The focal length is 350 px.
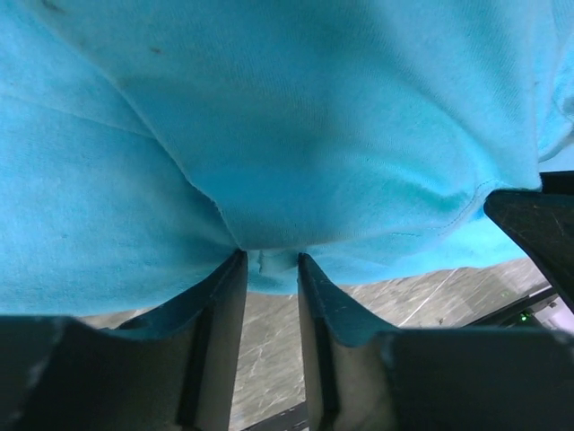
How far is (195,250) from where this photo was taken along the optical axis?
129mm

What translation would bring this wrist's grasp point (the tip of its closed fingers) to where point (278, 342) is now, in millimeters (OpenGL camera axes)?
(1, -67, -88)

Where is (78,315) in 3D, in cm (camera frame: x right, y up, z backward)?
(-7.4, -3.5, -12.4)

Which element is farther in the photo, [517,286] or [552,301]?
[552,301]

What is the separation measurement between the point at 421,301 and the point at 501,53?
0.816 feet

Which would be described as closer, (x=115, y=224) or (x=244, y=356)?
(x=115, y=224)

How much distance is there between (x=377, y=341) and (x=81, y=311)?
12.3 cm

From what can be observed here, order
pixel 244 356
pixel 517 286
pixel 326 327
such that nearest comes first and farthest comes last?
pixel 326 327
pixel 244 356
pixel 517 286

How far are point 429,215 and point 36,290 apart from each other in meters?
0.141

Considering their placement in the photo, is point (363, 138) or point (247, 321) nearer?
point (363, 138)

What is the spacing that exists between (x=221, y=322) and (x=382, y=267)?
0.121m

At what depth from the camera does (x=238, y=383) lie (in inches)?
10.39

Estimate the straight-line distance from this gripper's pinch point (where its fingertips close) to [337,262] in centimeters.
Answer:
3.6

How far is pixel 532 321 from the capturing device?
491mm

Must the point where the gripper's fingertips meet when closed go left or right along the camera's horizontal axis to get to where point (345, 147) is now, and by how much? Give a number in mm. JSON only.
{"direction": "right", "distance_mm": 25}

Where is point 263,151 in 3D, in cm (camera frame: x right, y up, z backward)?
(-0.7, 1.9, -10.3)

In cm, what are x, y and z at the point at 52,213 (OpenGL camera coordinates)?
(-6.5, 0.1, -9.6)

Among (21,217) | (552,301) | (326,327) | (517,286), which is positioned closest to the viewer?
(326,327)

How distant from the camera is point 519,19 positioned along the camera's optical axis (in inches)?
3.35

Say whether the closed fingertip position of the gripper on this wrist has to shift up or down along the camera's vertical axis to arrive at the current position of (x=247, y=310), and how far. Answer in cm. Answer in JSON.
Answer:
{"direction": "down", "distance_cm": 3.2}

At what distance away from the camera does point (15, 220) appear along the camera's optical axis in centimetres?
9.4

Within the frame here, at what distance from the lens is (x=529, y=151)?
0.124 metres

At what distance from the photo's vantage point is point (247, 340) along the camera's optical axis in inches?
8.50

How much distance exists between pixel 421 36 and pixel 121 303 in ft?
0.425

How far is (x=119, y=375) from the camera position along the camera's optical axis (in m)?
0.044

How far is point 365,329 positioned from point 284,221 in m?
0.052

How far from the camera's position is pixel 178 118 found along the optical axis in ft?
0.285
